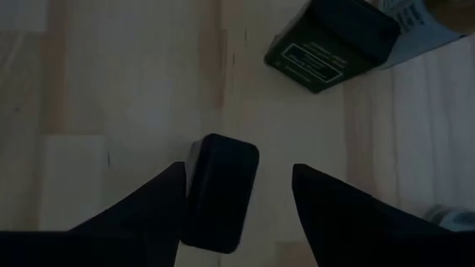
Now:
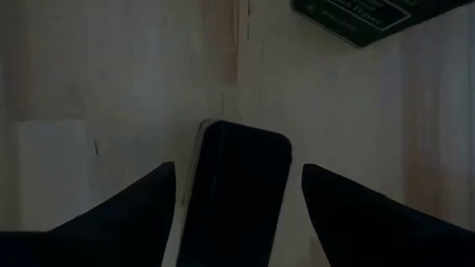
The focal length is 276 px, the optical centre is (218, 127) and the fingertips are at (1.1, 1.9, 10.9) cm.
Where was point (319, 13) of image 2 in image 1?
[284, 67]
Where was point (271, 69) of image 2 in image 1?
[248, 105]
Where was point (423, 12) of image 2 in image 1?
[349, 72]
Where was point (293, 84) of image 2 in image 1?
[265, 117]
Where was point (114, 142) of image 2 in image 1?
[123, 155]
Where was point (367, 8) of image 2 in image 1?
[315, 67]
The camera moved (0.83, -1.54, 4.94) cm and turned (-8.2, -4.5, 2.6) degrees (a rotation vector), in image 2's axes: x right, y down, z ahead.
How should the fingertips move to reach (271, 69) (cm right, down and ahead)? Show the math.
Match in image 1: (248, 105)
Lens distortion: small
Without the rotation = (248, 105) rotated by (8.2, 4.5, -2.6) degrees = (269, 62)
Disparity in y = 62 − 69 = -7 px, too small to triangulate
Depth by eye ≈ 17.6 cm
Right of the camera = (x − centre x) × depth ÷ focal length = (271 − 218) × 17.6 ÷ 276 = 3.4 cm
Down from the camera = (y − centre y) × depth ÷ focal length = (69 − 127) × 17.6 ÷ 276 = -3.7 cm
From the fingertips = (right, down, depth) − fingertips = (3.4, -3.7, 17.6) − (1.1, 1.9, 10.9) = (2.3, -5.6, 6.7) cm
Would the fingertips close on that exact spot? no
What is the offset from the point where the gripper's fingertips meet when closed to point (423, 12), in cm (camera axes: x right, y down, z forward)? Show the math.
Match in image 1: (349, 72)
Lens distortion: small
Without the rotation = (349, 72) rotated by (8.2, 4.5, -2.6) degrees = (379, 19)
Disparity in x = 379 − 423 = -44 px
Pixels from centre = 379 − 218 = 161 px
Depth = (focal length × move right − pixels from centre × move ahead) ÷ disparity = (276 × 0.83 − 161 × 4.94) ÷ (-44) = (229.08 − 795.34) ÷ (-44) = -566.26 ÷ (-44) = 12.9 cm
Right of the camera ≈ 9.8 cm
Down from the camera ≈ -5.5 cm
From the fingertips = (right, down, depth) − fingertips = (9.8, -5.5, 12.9) − (1.1, 1.9, 10.9) = (8.7, -7.4, 2.0) cm
Would the fingertips close on that exact spot? no
